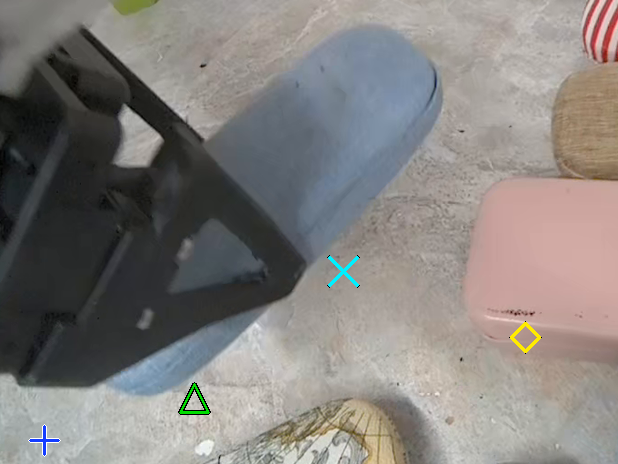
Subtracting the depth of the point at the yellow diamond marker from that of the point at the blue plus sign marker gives 12 centimetres.
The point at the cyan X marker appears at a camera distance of 33 centimetres.
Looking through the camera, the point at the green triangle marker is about 34 centimetres away.
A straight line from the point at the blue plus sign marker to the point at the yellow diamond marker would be 25 centimetres long.
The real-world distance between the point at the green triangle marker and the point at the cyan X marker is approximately 9 centimetres.
